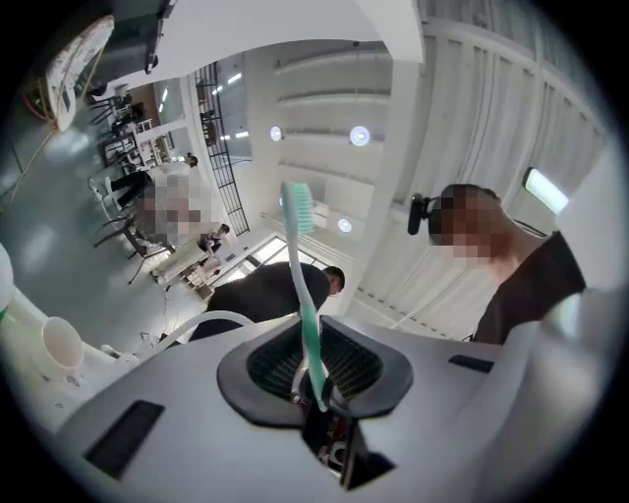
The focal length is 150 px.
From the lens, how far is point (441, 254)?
1470 mm

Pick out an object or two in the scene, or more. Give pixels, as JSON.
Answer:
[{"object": "toothbrush", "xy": [305, 296]}]

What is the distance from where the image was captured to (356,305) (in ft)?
9.874

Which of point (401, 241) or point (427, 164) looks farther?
point (401, 241)

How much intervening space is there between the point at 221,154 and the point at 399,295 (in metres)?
6.928

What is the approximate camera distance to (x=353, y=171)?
4.711m

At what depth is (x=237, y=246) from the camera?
6.580 meters

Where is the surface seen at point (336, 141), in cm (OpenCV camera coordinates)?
(82.9, -358.3, 442.4)

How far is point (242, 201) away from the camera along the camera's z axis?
20.623 ft

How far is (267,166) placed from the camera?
6.160 meters

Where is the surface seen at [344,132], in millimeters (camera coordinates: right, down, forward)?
(1079, -3855, 4205)

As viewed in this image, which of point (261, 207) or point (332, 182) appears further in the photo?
point (261, 207)

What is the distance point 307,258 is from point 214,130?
6253mm

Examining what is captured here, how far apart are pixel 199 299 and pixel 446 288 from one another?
7063 mm

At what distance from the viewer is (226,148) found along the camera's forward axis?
459.3cm

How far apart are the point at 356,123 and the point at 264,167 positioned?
4231mm

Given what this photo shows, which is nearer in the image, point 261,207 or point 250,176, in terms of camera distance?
point 250,176

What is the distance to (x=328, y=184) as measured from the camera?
5.493 meters
